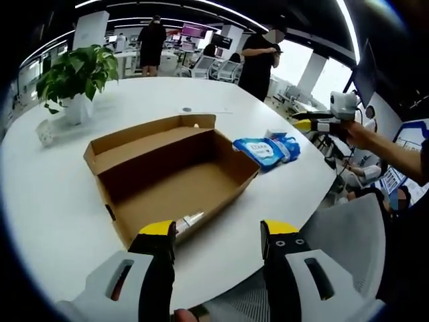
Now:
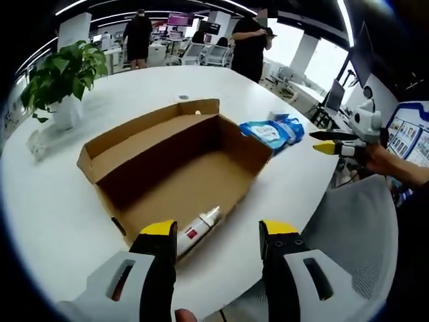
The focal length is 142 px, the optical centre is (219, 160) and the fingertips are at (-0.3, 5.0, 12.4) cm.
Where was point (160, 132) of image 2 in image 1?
[160, 139]
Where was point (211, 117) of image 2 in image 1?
[207, 130]
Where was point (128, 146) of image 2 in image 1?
[130, 148]
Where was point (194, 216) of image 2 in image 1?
[179, 218]
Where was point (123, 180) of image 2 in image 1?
[122, 177]
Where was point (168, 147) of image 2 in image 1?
[166, 153]
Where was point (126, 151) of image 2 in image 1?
[127, 152]
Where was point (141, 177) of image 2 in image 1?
[137, 177]
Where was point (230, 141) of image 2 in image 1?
[223, 154]
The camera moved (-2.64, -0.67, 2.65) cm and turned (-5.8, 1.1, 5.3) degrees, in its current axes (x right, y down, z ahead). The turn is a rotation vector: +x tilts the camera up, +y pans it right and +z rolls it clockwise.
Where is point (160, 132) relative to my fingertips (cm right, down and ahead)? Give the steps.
Same point in image 1: (160, 139)
Lens distortion: small
Corrected for the turn = (160, 139) rotated by (5.8, -1.1, -5.3) degrees = (153, 130)
Parallax in x = 153 - 160 = -7 px, too small to triangulate
Depth ~ 27.3 cm
Right of the camera ~ -12.3 cm
Down from the camera ~ -5.7 cm
Offset = (right, down, depth) - fingertips = (-12.3, -5.7, 27.3) - (-0.3, 5.0, 12.4) = (-12.0, -10.7, 14.9) cm
If I closed now, would that point be between the fingertips? no
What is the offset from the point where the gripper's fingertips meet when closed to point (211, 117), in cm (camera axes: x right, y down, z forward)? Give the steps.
Same point in image 1: (207, 130)
Lens distortion: small
Corrected for the turn = (207, 130) rotated by (5.8, -1.1, -5.3) degrees = (200, 116)
Parallax in x = 200 - 211 = -11 px
Pixels from centre = 200 - 219 = -19 px
Depth = (focal length * move right - pixels from centre * move ahead) / parallax = (142 * (-2.64) - (-19) * 2.65) / (-11) = (-374.88 - (-50.35)) / (-11) = -324.53 / (-11) = 29.5 cm
Right of the camera ~ -1.8 cm
Down from the camera ~ -9.2 cm
Offset = (right, down, depth) - fingertips = (-1.8, -9.2, 29.5) - (-0.3, 5.0, 12.4) = (-1.5, -14.2, 17.1) cm
If I closed now, would that point be between the fingertips? no
